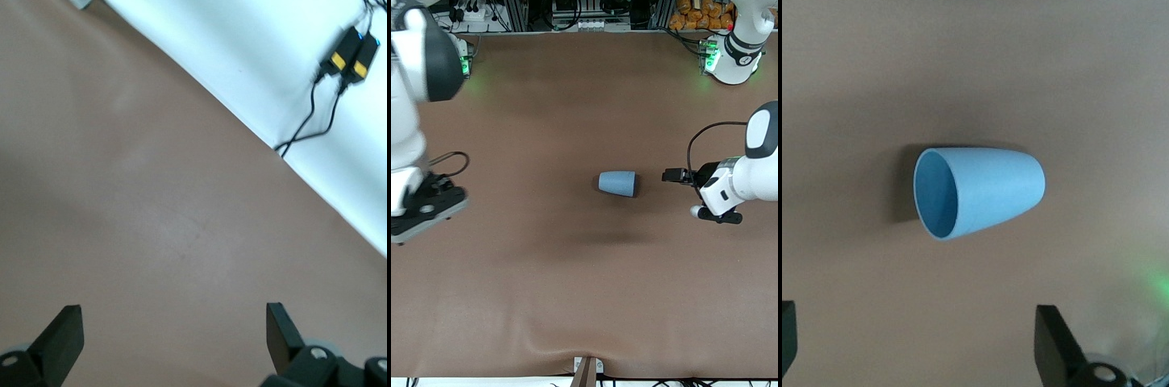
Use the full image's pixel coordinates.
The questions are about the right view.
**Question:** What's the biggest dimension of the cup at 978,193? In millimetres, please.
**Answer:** 122 mm

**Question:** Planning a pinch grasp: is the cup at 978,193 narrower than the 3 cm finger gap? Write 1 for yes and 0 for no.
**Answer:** 0

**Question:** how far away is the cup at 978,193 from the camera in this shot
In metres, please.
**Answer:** 0.320 m

